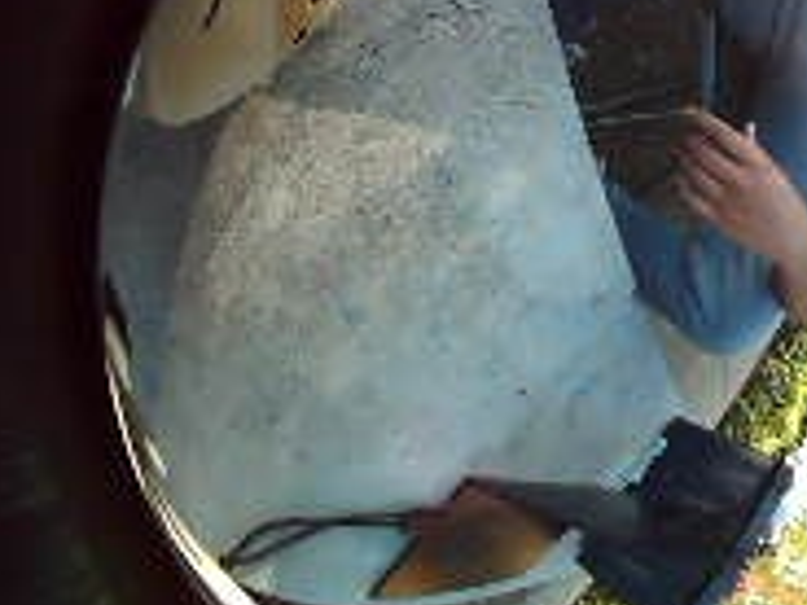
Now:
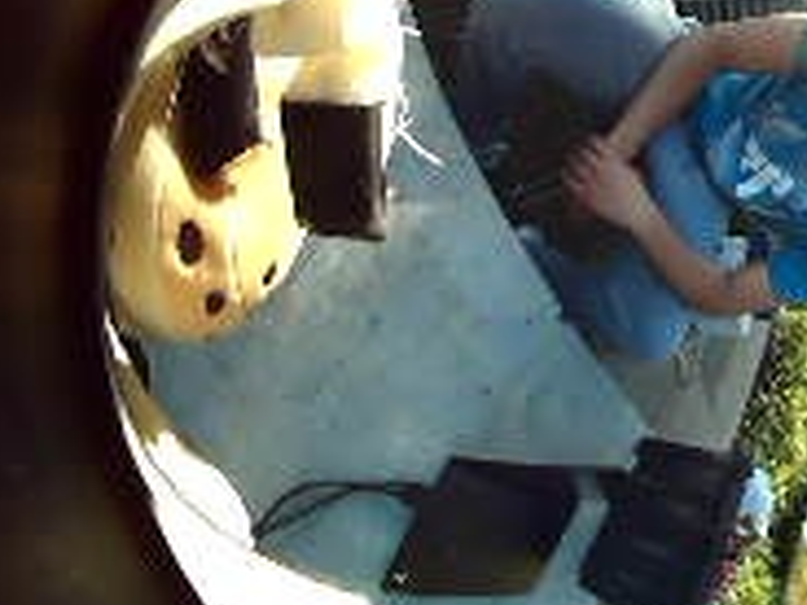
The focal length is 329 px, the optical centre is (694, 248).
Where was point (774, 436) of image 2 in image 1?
[772, 405]
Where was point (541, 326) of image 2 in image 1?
[607, 309]
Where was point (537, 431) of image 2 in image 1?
[575, 429]
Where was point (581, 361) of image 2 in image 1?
[641, 346]
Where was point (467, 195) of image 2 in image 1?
[537, 106]
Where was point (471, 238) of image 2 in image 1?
[532, 181]
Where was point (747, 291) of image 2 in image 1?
out of view
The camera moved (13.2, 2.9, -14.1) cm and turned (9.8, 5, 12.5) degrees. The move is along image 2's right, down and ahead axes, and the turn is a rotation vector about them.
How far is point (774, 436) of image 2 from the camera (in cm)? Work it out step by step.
Match in image 1: (772, 405)
Lens distortion: too large to triangulate
Estimated depth: about 374.8 cm
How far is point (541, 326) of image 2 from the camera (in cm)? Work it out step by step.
Match in image 1: (607, 309)
Lens distortion: too large to triangulate
Estimated depth: about 47.4 cm
